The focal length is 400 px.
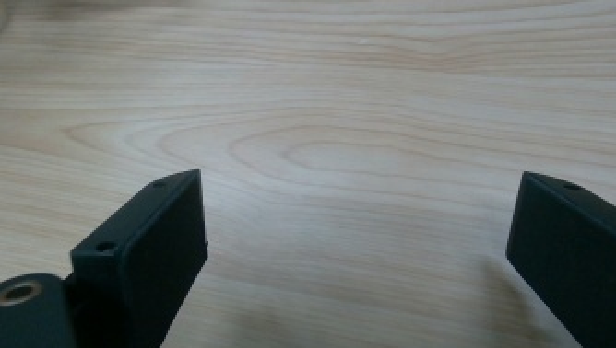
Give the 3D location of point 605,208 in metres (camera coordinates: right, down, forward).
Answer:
(0.055, 0.006, 0.072)

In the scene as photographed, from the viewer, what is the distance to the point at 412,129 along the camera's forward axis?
5.43 inches

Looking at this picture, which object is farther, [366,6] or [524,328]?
[366,6]

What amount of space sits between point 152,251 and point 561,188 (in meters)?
0.081

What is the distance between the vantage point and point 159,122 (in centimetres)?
16.2

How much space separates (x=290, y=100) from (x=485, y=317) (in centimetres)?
10.1

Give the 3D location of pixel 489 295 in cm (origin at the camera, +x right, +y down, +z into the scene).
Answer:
(4.7, 3.2, 10.3)

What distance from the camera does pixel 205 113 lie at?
6.34 inches

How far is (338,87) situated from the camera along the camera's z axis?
15.6 centimetres

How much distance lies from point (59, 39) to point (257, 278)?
18.2 cm

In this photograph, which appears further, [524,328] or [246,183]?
[246,183]

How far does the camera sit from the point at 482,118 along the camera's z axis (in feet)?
0.445

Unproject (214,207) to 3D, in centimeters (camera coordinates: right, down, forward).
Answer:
(-3.1, 1.1, 13.4)

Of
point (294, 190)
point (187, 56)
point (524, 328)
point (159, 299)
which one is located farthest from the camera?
point (187, 56)

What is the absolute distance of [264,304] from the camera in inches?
4.43

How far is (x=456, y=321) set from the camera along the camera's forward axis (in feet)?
0.332

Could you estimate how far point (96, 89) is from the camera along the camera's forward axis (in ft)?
0.599

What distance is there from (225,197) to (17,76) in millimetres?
144

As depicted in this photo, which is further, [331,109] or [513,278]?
[331,109]

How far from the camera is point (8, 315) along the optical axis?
57 mm

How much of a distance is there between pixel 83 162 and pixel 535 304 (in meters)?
0.160

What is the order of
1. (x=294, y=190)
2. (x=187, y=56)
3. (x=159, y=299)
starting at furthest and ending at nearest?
(x=187, y=56) > (x=294, y=190) > (x=159, y=299)

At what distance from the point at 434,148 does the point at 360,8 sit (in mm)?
86
